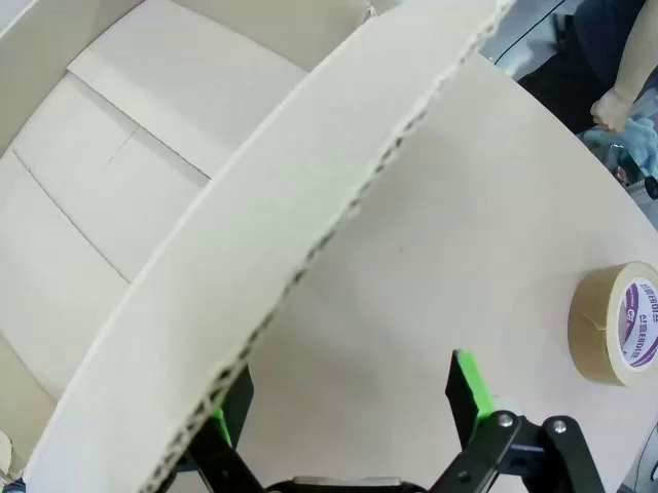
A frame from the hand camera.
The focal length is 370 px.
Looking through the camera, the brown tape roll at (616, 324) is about 0.23 meters away.
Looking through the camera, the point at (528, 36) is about 1.47 meters away.
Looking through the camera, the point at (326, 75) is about 0.17 meters away.
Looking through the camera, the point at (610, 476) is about 0.25 meters away.
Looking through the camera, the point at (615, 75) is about 0.50 meters away.
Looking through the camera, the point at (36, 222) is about 0.24 meters away.
